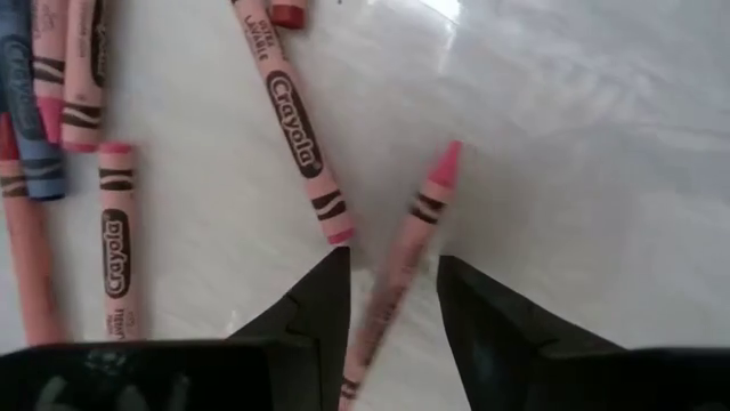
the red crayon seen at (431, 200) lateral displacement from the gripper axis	right by 5 millimeters
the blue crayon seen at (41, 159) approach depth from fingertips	10 millimeters
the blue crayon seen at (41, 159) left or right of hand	left
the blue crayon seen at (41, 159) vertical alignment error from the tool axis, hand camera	up by 31 millimeters
